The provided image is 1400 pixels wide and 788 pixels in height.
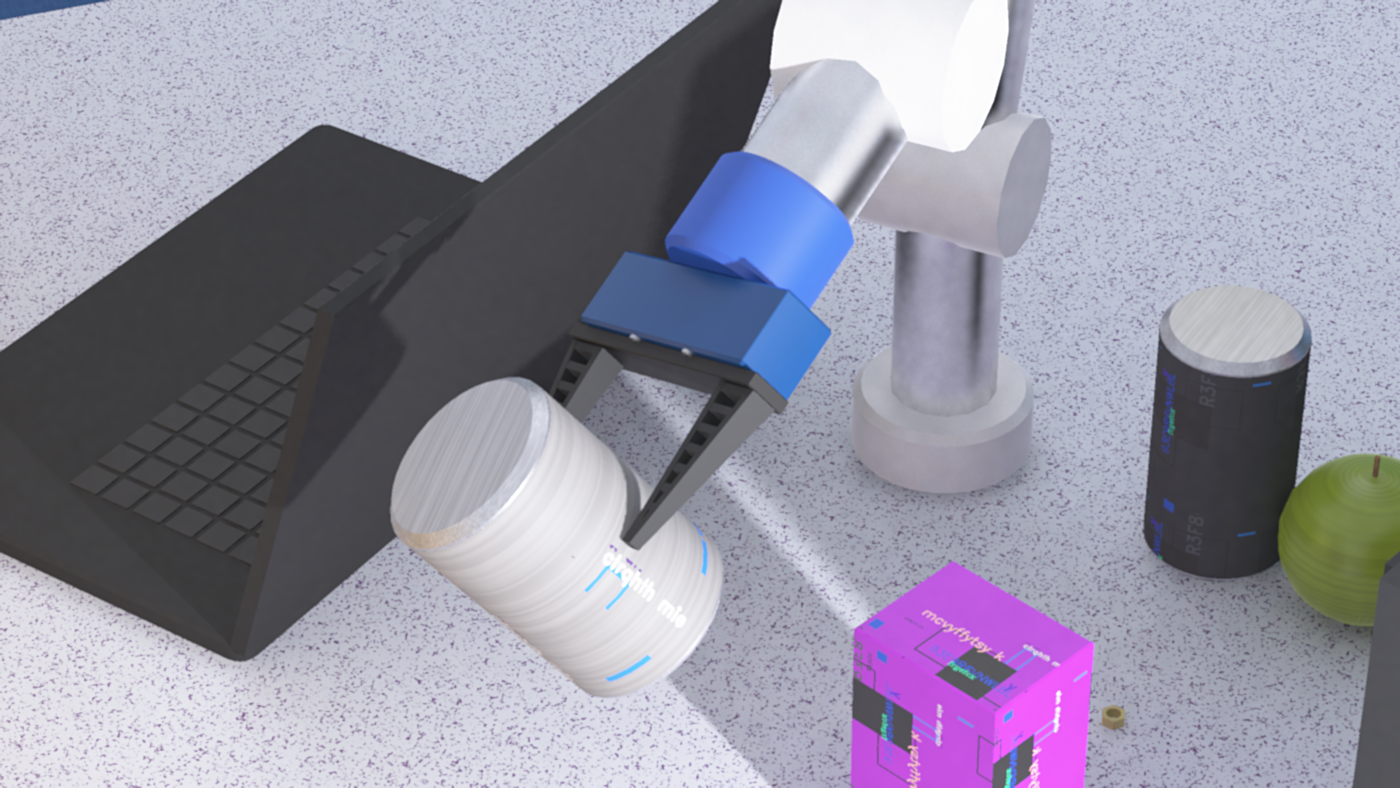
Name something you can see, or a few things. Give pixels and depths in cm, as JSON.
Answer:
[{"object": "can", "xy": [555, 538], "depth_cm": 130.2}, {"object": "laptop", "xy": [234, 299], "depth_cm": 181.7}]

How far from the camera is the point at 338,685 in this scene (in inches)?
63.12

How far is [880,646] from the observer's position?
1.43 m

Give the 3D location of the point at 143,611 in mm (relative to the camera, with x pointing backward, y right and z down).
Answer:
(-1633, -247, 96)

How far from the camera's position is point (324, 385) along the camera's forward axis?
1.49 meters

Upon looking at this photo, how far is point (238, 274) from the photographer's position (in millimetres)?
1835

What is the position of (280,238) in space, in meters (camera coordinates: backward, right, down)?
(-1.860, -0.212, -0.079)

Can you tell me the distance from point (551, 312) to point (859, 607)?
196 millimetres

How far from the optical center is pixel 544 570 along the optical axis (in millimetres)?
1306

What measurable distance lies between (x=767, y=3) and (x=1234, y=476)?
11.88 inches

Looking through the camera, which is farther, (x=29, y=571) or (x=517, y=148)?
(x=517, y=148)

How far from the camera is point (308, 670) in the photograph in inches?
63.44

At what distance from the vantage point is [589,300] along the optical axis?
1.72 m

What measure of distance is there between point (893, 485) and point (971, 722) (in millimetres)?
319

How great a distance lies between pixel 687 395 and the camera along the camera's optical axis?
177.1cm

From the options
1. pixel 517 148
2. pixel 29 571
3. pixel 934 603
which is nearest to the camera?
pixel 934 603

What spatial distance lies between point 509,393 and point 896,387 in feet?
1.37

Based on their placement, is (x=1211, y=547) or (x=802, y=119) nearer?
(x=802, y=119)
